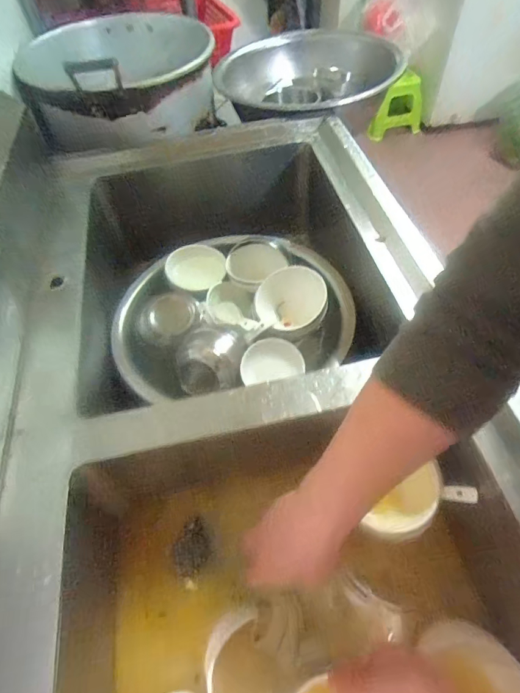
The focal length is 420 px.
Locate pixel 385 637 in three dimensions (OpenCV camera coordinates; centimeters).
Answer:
(13.4, 31.2, 44.7)

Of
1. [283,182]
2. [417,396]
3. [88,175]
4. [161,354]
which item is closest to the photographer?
[417,396]

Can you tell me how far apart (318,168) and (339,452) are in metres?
0.674

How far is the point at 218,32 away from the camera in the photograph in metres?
1.072

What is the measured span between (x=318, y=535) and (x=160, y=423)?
20.1 centimetres

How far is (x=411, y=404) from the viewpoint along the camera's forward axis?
355 millimetres

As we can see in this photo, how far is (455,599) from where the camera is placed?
17.56 inches

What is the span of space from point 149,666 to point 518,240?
55.8 cm

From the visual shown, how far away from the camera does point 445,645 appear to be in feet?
1.406

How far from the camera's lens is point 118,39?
0.946 m

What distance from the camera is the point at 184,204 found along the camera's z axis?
868 millimetres

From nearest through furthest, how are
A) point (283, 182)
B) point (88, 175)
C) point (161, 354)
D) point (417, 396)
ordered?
point (417, 396) → point (161, 354) → point (88, 175) → point (283, 182)

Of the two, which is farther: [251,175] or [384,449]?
[251,175]

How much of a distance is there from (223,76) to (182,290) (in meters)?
0.581

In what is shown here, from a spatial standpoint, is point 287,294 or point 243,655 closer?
point 243,655

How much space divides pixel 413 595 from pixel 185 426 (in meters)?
0.312

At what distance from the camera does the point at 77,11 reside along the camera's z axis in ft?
3.809

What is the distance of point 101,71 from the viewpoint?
0.699m

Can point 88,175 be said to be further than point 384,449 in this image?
Yes

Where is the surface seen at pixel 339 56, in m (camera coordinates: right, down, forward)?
(0.192, -0.700, 1.007)

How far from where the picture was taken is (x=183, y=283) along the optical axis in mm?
747

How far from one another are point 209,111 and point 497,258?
0.803 metres

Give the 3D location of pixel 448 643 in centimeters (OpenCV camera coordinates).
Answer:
(19.3, 30.5, 42.8)
